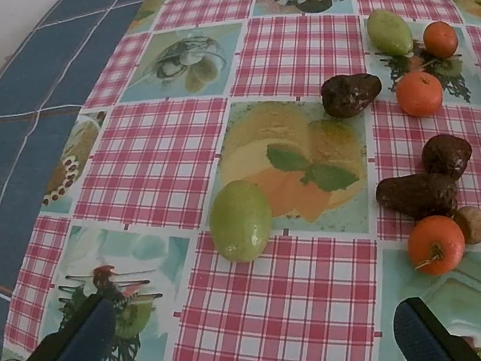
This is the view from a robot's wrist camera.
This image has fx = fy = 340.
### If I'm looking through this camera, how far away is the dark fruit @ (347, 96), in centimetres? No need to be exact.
23 centimetres.

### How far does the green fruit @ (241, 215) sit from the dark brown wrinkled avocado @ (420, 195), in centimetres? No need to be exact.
11 centimetres.

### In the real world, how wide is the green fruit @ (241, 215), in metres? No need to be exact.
0.04 metres.

